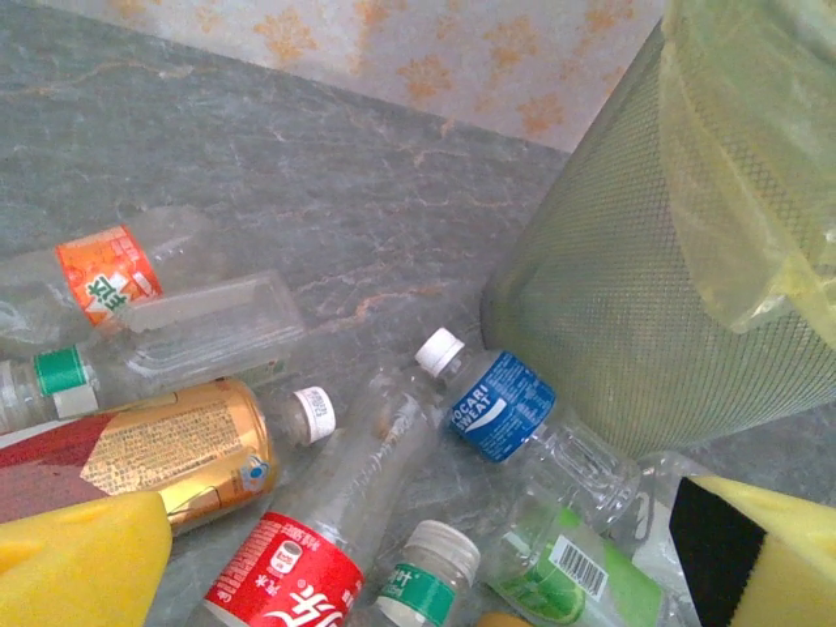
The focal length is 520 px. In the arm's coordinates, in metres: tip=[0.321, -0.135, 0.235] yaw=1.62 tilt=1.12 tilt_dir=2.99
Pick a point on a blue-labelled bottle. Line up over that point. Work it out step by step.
Blue-labelled bottle: at (499, 406)
Going straight down, the gripper lands at: (276, 606)
Error right in the image ≈ 0.118 m
Error up in the image ≈ 0.114 m
Image right, in the arm's axes = (cos(yaw), sin(yaw)) = (cos(1.62), sin(1.62)) = (-0.049, 0.999)
Image up, in the arm's axes = (-sin(yaw), cos(yaw)) = (-0.999, -0.049)
Move = error right × image right + error up × image up = 0.118 × (-0.049, 0.999) + 0.114 × (-0.999, -0.049) = (-0.120, 0.112) m
Target = tip + move = (0.321, -0.135) + (-0.120, 0.112) = (0.201, -0.023) m
Length of the move = √((-0.120)² + 0.112²) = 0.164 m
Already lined up (within 0.02 m)? 0.164 ≥ 0.02, so no
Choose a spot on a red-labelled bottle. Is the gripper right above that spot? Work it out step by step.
Red-labelled bottle: at (290, 575)
Going straight down, the gripper lands at: (276, 606)
Error right in the image ≈ 0.004 m
Error up in the image ≈ 0.013 m
Image right, in the arm's axes = (cos(yaw), sin(yaw)) = (cos(1.62), sin(1.62)) = (-0.049, 0.999)
Image up, in the arm's axes = (-sin(yaw), cos(yaw)) = (-0.999, -0.049)
Move = error right × image right + error up × image up = 0.004 × (-0.049, 0.999) + 0.013 × (-0.999, -0.049) = (-0.013, 0.003) m
Target = tip + move = (0.321, -0.135) + (-0.013, 0.003) = (0.308, -0.132) m
Length of the move = √((-0.013)² + 0.003²) = 0.013 m
Lined up (within 0.02 m)? 0.013 < 0.02, so yes
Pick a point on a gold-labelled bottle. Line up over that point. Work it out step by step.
Gold-labelled bottle: at (171, 446)
Going straight down, the gripper lands at: (276, 606)
Error right in the image ≈ -0.058 m
Error up in the image ≈ 0.062 m
Image right, in the arm's axes = (cos(yaw), sin(yaw)) = (cos(1.62), sin(1.62)) = (-0.049, 0.999)
Image up, in the arm's axes = (-sin(yaw), cos(yaw)) = (-0.999, -0.049)
Move = error right × image right + error up × image up = -0.058 × (-0.049, 0.999) + 0.062 × (-0.999, -0.049) = (-0.059, -0.061) m
Target = tip + move = (0.321, -0.135) + (-0.059, -0.061) = (0.262, -0.196) m
Length of the move = √((-0.059)² + (-0.061)²) = 0.085 m
Already lined up (within 0.02 m)? 0.085 ≥ 0.02, so no
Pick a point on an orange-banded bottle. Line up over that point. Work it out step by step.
Orange-banded bottle: at (111, 274)
Going straight down, the gripper lands at: (276, 606)
Error right in the image ≈ -0.114 m
Error up in the image ≈ 0.156 m
Image right, in the arm's axes = (cos(yaw), sin(yaw)) = (cos(1.62), sin(1.62)) = (-0.049, 0.999)
Image up, in the arm's axes = (-sin(yaw), cos(yaw)) = (-0.999, -0.049)
Move = error right × image right + error up × image up = -0.114 × (-0.049, 0.999) + 0.156 × (-0.999, -0.049) = (-0.150, -0.122) m
Target = tip + move = (0.321, -0.135) + (-0.150, -0.122) = (0.171, -0.257) m
Length of the move = √((-0.150)² + (-0.122)²) = 0.193 m
Already lined up (within 0.02 m)? 0.193 ≥ 0.02, so no
